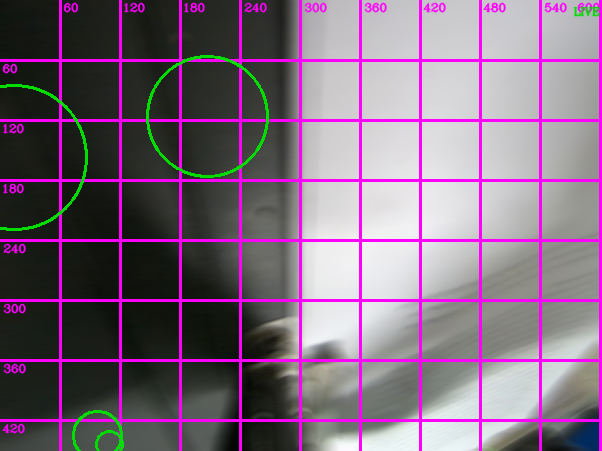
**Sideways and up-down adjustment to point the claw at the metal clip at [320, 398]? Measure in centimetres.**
Right 1.8 centimetres and down 1.6 centimetres

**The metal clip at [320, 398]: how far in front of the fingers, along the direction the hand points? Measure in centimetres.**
0.6 centimetres

